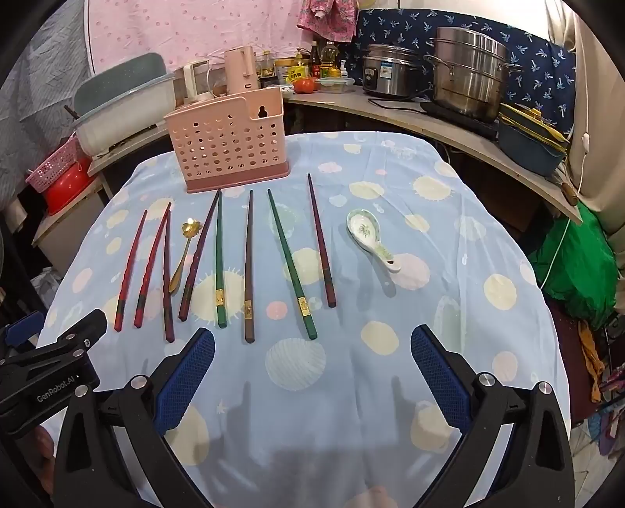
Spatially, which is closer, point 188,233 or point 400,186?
point 188,233

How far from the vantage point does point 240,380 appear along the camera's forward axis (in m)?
0.170

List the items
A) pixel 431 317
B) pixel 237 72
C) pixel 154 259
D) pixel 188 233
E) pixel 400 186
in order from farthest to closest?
pixel 237 72 > pixel 400 186 > pixel 188 233 > pixel 154 259 > pixel 431 317

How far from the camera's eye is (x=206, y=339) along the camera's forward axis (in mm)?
98

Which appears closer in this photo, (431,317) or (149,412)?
(149,412)

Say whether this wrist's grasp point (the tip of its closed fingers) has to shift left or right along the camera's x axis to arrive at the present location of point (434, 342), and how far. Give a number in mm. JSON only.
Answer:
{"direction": "right", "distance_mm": 50}

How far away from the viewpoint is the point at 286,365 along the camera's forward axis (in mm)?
175

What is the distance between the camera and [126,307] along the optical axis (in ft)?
0.709

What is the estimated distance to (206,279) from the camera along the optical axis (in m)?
0.244

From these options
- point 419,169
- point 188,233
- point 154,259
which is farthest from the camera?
point 419,169

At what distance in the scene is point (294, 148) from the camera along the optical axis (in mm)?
444

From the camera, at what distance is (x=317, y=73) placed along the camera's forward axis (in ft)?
3.354

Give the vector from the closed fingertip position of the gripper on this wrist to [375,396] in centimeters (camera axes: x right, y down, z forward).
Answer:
(4.4, 6.1, 2.6)

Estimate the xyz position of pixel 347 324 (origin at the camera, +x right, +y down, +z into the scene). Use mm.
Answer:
(28, 53, 205)

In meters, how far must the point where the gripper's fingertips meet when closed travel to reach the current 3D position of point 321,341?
0.071

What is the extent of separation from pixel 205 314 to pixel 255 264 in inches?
3.02

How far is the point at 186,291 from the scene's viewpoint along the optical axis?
0.228 m

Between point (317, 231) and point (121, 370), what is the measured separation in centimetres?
26.9

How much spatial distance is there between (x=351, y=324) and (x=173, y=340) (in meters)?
0.167

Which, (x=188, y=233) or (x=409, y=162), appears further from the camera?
(x=409, y=162)

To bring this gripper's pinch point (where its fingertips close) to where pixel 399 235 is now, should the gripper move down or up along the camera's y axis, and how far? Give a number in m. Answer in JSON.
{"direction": "up", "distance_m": 0.069}

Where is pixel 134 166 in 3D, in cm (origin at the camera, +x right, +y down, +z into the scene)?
(-60.8, -32.5, 60.4)

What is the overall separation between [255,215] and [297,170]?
0.136 metres

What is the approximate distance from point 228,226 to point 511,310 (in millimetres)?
355

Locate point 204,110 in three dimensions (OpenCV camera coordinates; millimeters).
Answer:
(-160, -221, 274)

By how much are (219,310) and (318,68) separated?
1.343 meters

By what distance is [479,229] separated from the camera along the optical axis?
0.891 ft
